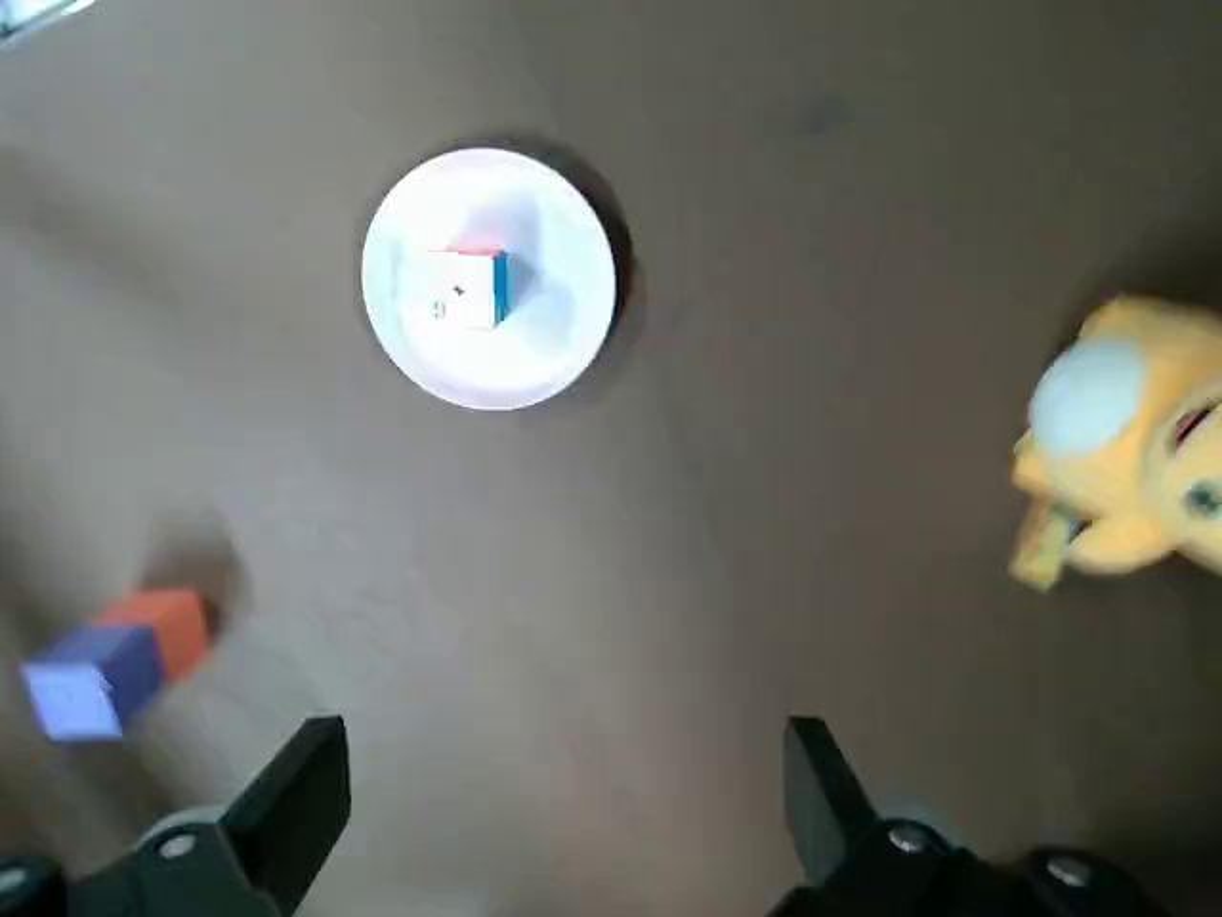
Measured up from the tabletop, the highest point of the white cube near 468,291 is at 0.048 m.
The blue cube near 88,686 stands 0.116 m high.
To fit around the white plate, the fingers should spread 0.181 m.
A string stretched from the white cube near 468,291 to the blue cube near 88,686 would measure 0.400 m.
